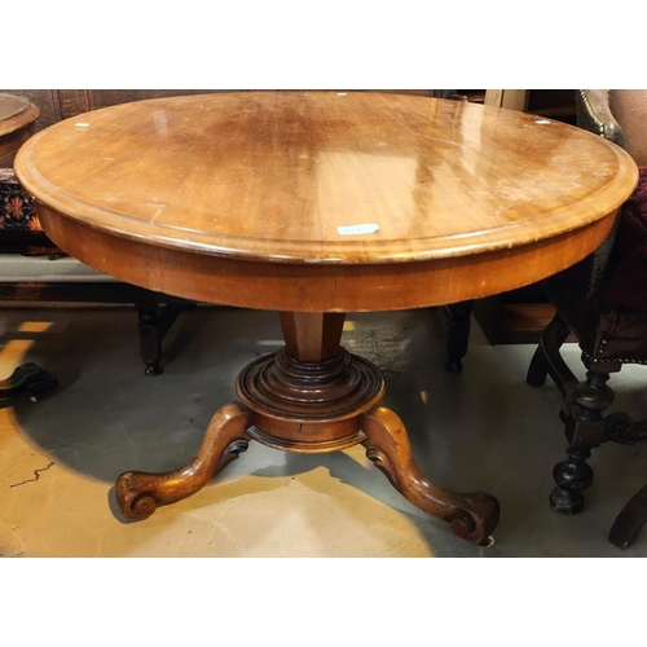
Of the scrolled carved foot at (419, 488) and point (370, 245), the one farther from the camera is the scrolled carved foot at (419, 488).
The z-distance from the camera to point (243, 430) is 1.98 m.
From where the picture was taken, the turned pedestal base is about 1.88 m away.
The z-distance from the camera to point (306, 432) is 1.90 m.
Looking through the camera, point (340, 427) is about 1.91 m away.
